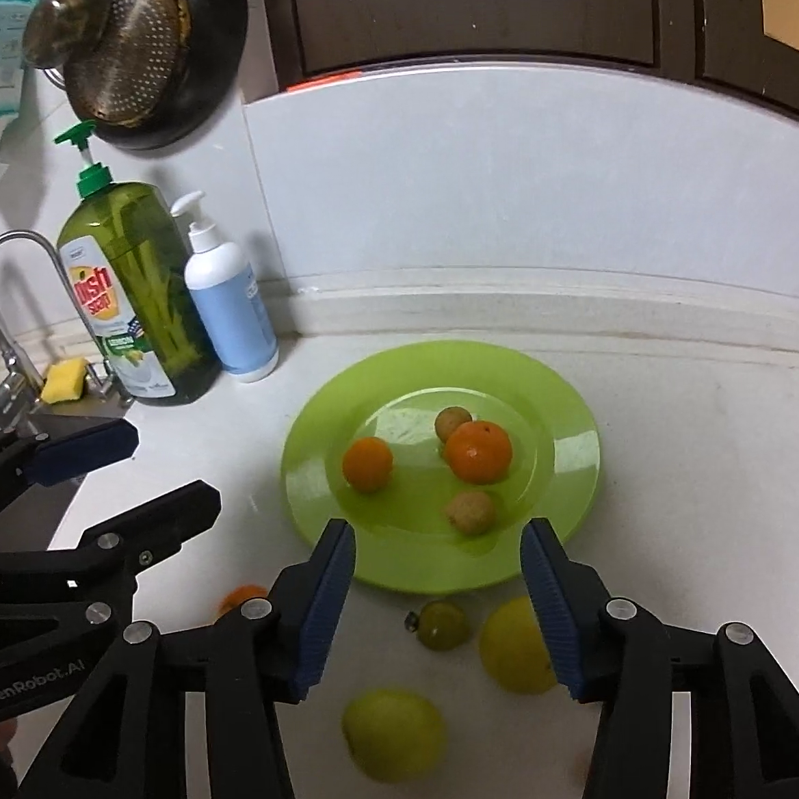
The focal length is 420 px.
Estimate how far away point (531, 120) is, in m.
0.269
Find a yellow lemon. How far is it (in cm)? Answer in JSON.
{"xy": [514, 649], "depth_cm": 16.6}
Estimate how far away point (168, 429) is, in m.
0.349
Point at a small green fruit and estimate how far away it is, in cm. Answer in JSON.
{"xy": [444, 625], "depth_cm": 19.5}
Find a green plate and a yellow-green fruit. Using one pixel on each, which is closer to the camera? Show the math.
Green plate: pixel (569, 464), depth ≈ 26.7 cm
Yellow-green fruit: pixel (395, 735), depth ≈ 13.9 cm
Comparison: 13.9 < 26.7
Answer: yellow-green fruit
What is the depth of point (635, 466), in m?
0.279
